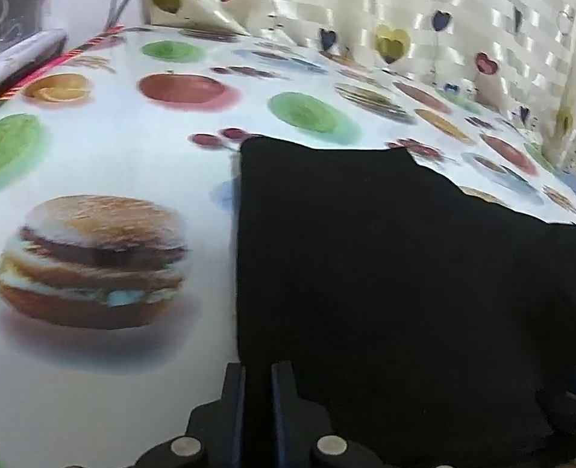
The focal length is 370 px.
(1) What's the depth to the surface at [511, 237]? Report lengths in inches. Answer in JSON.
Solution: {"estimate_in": 9.9}
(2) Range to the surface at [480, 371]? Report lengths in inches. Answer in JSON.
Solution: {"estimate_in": 6.0}
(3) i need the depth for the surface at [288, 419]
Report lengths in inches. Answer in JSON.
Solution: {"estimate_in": 3.3}
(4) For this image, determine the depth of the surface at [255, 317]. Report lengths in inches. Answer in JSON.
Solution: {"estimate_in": 5.7}
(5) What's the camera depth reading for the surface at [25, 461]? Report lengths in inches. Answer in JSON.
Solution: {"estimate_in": 3.3}
